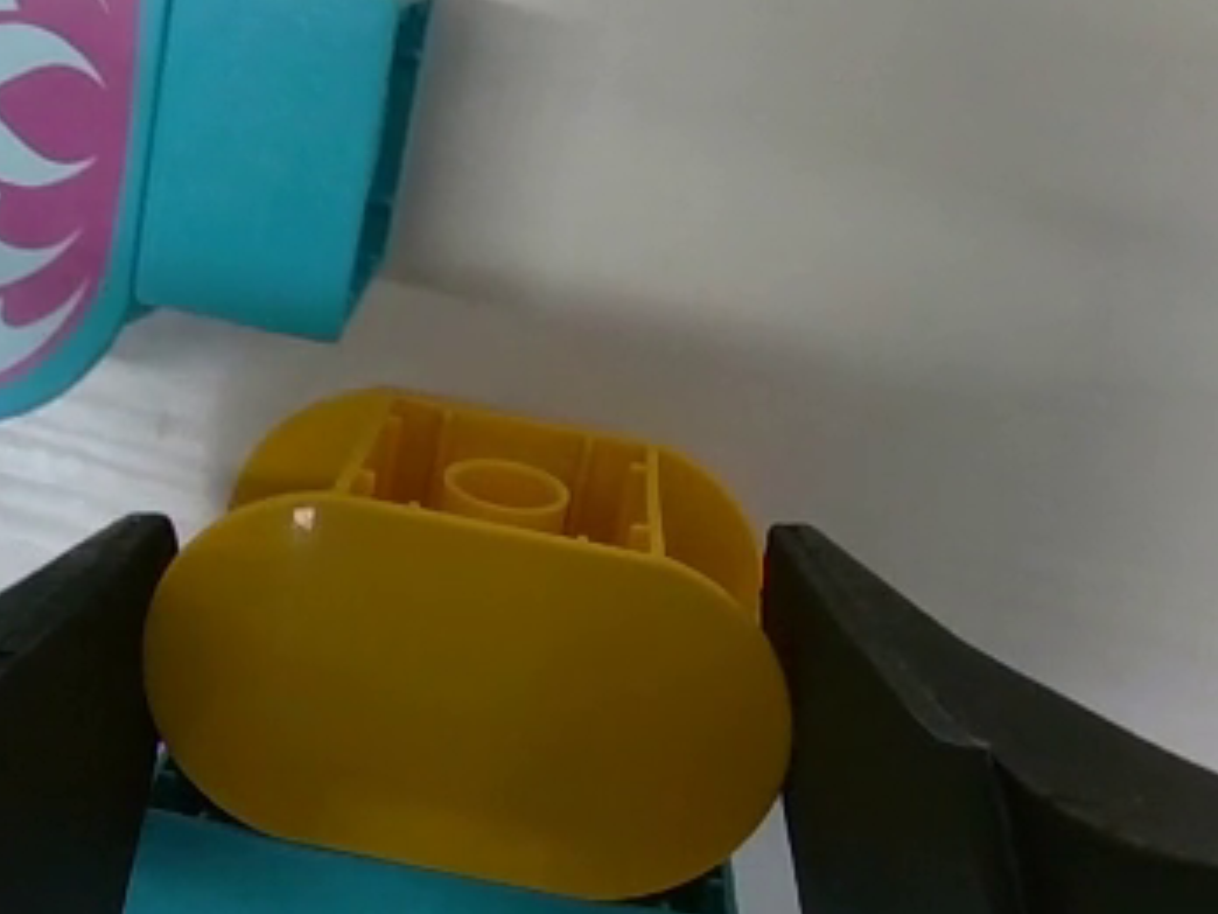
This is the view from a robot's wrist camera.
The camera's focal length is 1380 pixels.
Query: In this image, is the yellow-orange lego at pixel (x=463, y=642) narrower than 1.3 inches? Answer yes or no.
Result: No
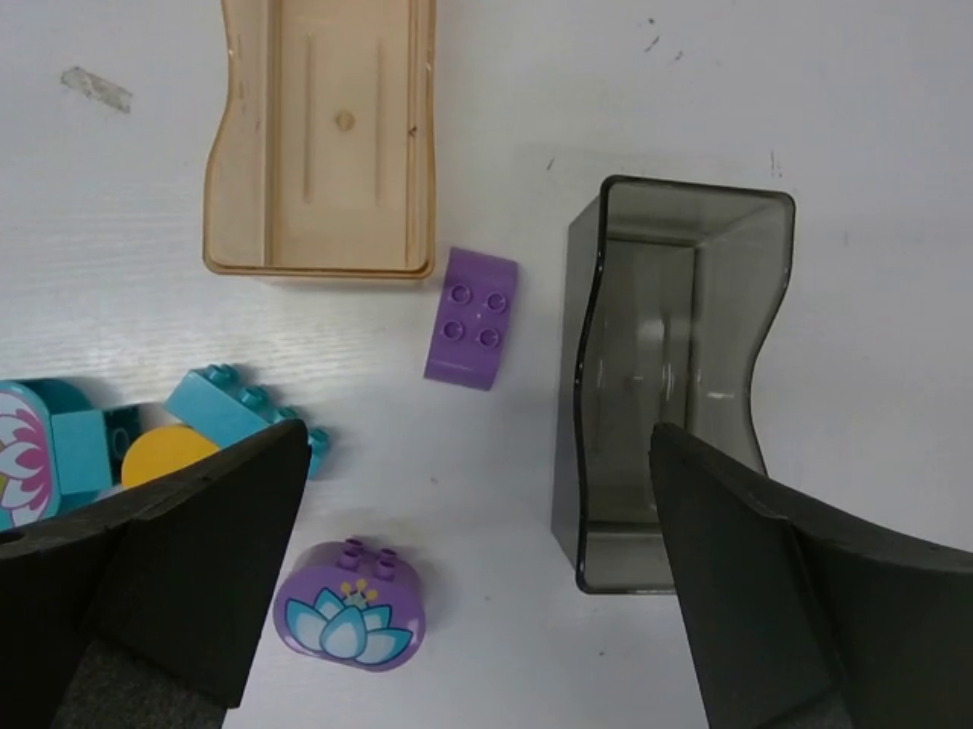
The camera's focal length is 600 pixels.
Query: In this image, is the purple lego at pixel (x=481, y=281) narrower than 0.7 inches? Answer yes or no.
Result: No
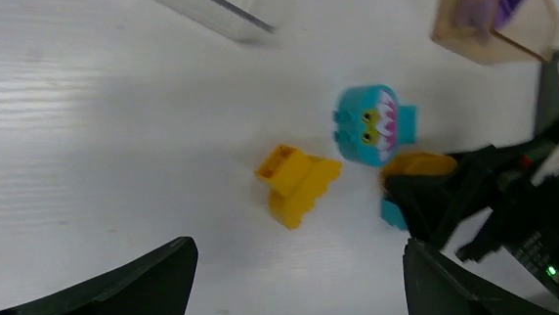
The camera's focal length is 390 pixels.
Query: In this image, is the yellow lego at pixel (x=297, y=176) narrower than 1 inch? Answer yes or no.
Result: No
